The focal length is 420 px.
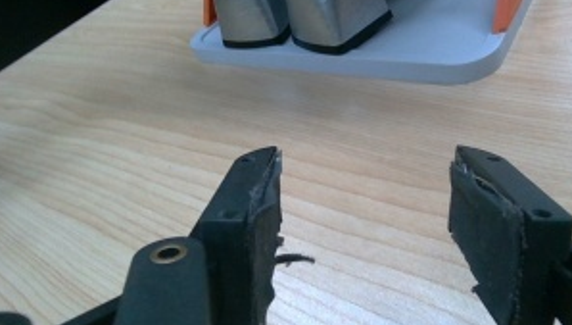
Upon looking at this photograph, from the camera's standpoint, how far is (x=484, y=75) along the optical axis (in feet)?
0.667

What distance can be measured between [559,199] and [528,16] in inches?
5.29

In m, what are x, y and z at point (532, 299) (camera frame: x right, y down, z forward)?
(0.044, 0.024, 0.070)

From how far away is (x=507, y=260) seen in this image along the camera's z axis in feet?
0.237

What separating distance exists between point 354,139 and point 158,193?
0.111 m

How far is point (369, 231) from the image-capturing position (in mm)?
167

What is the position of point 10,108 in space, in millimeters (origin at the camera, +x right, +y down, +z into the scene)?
(-250, -50, 408)

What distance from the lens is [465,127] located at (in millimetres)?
186

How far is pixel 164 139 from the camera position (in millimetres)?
274

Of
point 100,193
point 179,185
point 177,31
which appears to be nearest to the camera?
point 179,185

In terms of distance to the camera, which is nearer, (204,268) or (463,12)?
(204,268)

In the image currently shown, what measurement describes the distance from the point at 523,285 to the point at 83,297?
0.191 metres

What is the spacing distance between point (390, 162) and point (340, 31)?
93 millimetres

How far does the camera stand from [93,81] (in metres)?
0.386

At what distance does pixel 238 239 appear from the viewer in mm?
73

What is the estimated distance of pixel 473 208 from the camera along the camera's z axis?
0.086 meters

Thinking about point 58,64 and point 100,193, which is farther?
point 58,64

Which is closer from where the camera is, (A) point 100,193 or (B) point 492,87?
(B) point 492,87

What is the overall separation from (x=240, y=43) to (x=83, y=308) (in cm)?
18.8

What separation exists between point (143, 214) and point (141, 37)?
255 millimetres

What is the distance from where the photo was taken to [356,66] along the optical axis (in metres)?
0.242

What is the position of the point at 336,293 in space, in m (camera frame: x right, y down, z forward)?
(0.019, 0.048, 0.154)

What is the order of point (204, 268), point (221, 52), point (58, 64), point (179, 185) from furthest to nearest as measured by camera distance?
point (58, 64) > point (221, 52) > point (179, 185) > point (204, 268)
